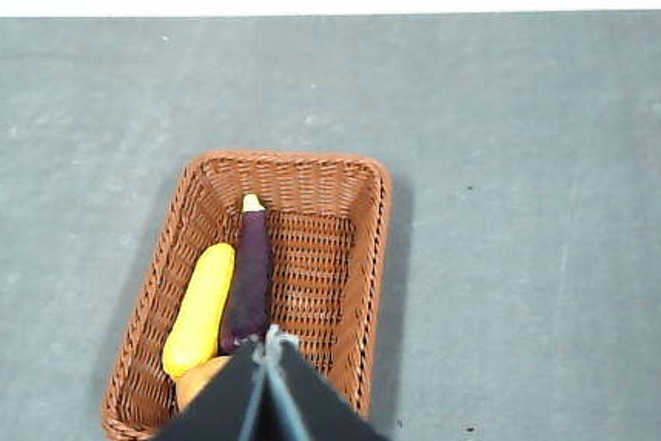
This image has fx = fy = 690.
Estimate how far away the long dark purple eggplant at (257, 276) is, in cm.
59.4
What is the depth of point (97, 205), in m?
0.708
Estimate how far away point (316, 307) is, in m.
0.599
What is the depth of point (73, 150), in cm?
76.1
